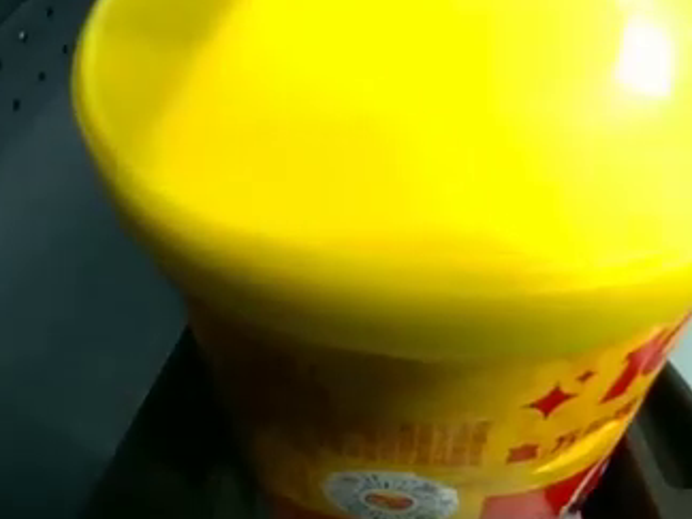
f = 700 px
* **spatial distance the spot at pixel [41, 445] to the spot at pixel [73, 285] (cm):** 7.6
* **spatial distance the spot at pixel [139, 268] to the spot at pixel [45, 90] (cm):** 15.2
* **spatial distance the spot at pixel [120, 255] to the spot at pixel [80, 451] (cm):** 9.5
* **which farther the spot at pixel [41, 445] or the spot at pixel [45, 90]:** spot at pixel [45, 90]
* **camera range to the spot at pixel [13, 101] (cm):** 38.4
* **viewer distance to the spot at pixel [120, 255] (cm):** 32.4
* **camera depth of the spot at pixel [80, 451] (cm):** 26.3
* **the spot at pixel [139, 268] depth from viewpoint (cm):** 31.8
